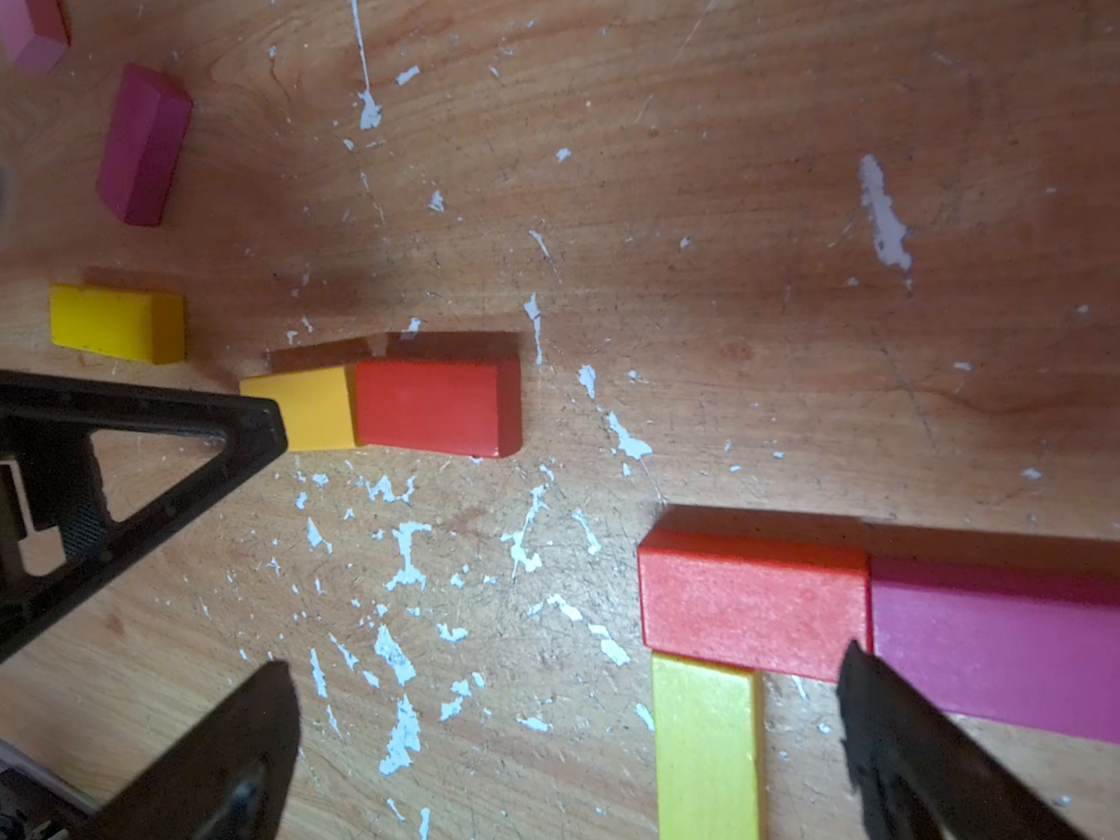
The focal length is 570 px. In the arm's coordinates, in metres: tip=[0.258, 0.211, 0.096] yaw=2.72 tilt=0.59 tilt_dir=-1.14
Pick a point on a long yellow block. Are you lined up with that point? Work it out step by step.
Long yellow block: pixel (707, 699)
Going straight down, the gripper lands at: (691, 538)
Offset right in the image ~ 0.007 m
Offset up in the image ~ -0.042 m
Image right, in the arm's axes = (cos(yaw), sin(yaw)) = (cos(2.72), sin(2.72)) = (-0.912, 0.409)
Image up, in the arm's axes = (-sin(yaw), cos(yaw)) = (-0.409, -0.912)
Move = offset right * image right + offset up * image up = 0.007 * (-0.912, 0.409) + (-0.042) * (-0.409, -0.912) = (0.011, 0.041) m
New position = tip + move = (0.258, 0.211) + (0.011, 0.041) = (0.269, 0.252) m
Distance to move = sqrt(0.011**2 + 0.041**2) = 0.042 m
Lined up (within 0.02 m)? 0.042 >= 0.02, so no
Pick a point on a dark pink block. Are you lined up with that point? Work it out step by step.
Dark pink block: pixel (1084, 657)
Going straight down, the gripper lands at: (691, 538)
Offset right in the image ~ 0.085 m
Offset up in the image ~ -0.009 m
Image right, in the arm's axes = (cos(yaw), sin(yaw)) = (cos(2.72), sin(2.72)) = (-0.912, 0.409)
Image up, in the arm's axes = (-sin(yaw), cos(yaw)) = (-0.409, -0.912)
Move = offset right * image right + offset up * image up = 0.085 * (-0.912, 0.409) + (-0.009) * (-0.409, -0.912) = (-0.074, 0.043) m
New position = tip + move = (0.258, 0.211) + (-0.074, 0.043) = (0.184, 0.254) m
Distance to move = sqrt((-0.074)**2 + 0.043**2) = 0.086 m
Lined up (within 0.02 m)? 0.086 >= 0.02, so no
